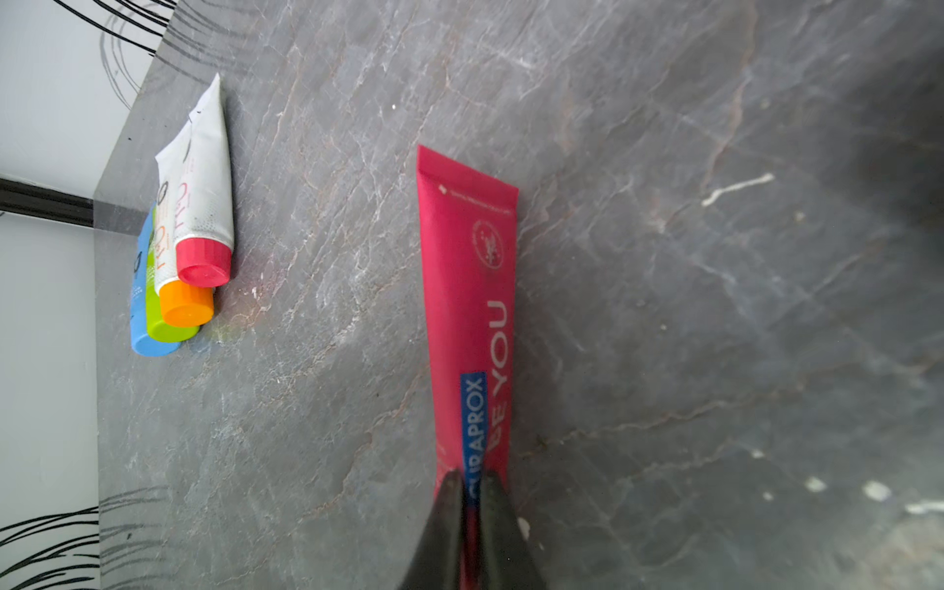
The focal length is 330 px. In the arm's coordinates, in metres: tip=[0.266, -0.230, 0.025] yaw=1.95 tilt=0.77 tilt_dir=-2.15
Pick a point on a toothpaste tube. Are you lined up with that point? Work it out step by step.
Toothpaste tube: at (469, 306)
Where the gripper would land if lowered straight down: (502, 459)
Gap right in the picture ≈ 0.005 m, after correcting for the viewing angle (in raw pixels, the point is left of the landing spot)
Gap up in the picture ≈ 0.048 m
Picture right, in the arm's axes = (cos(yaw), sin(yaw)) = (cos(1.95), sin(1.95)) = (-0.370, 0.929)
Picture up, in the arm's axes = (-sin(yaw), cos(yaw)) = (-0.929, -0.370)
Move = gap right * picture right + gap up * picture up = 0.005 * (-0.370, 0.929) + 0.048 * (-0.929, -0.370) = (-0.046, -0.013) m
Goal = tip + move = (0.266, -0.230) + (-0.046, -0.013) = (0.220, -0.243) m
Distance to move = sqrt((-0.046)^2 + (-0.013)^2) = 0.048 m
Lined up (within 0.02 m)? 0.048 >= 0.02, so no
